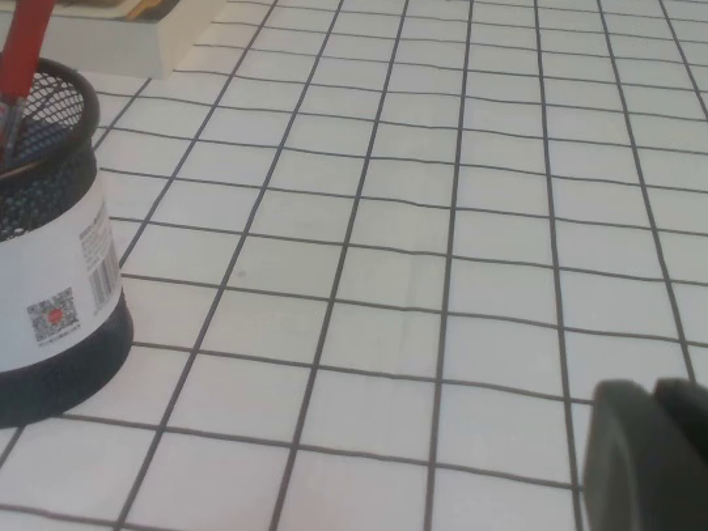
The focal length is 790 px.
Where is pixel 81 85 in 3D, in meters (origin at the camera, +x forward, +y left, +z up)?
(0.266, 0.091, 0.060)

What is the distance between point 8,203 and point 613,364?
0.728 feet

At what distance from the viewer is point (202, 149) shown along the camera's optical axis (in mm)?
426

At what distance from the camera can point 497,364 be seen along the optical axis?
1.004ft

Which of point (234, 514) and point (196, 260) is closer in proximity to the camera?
point (234, 514)

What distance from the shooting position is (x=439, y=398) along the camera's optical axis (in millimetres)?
292

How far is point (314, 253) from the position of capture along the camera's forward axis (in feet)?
1.175

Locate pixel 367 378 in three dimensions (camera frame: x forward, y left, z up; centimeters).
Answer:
(29.8, -0.5, -4.3)

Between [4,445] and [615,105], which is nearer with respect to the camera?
[4,445]

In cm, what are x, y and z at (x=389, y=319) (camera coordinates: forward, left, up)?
(32.4, -1.5, -2.2)

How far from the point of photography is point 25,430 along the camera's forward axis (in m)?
0.274

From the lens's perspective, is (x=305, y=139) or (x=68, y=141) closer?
(x=68, y=141)

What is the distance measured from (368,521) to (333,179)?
0.201 m

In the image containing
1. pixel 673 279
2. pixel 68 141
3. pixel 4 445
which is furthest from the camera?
pixel 673 279

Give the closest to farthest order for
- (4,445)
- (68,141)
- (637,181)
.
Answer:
(68,141)
(4,445)
(637,181)

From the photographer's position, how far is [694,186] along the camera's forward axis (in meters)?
0.410

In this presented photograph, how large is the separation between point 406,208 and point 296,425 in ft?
0.476

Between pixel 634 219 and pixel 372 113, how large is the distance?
161 mm

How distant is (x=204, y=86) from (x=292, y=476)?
29.2 cm

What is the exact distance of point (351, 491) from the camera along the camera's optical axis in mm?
258

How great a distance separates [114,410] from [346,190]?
6.61 inches

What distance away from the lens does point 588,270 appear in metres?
0.353

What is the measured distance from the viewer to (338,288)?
1.111 feet
